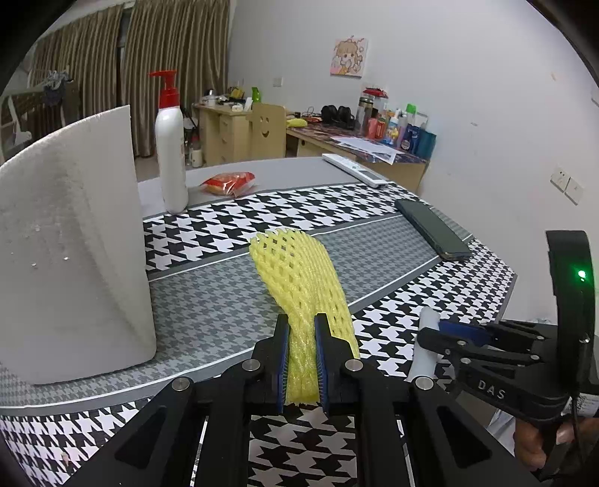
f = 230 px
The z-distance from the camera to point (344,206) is 0.36 m.
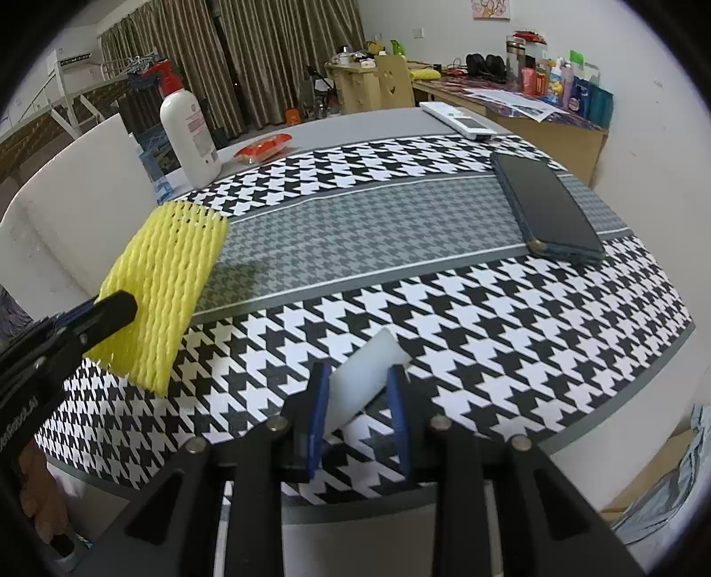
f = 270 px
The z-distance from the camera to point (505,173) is 0.21 m.
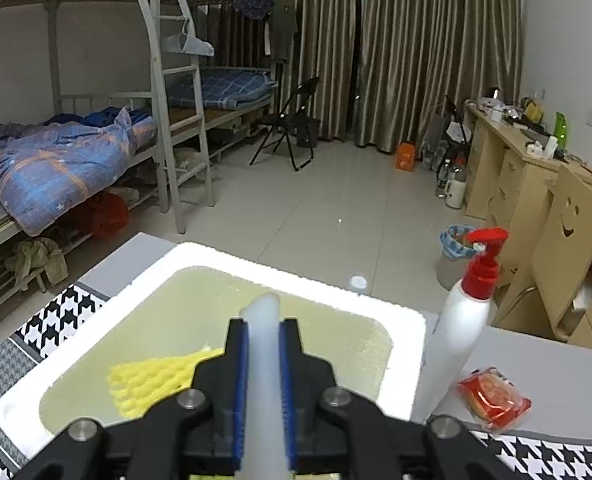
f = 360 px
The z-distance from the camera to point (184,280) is 0.22 m.
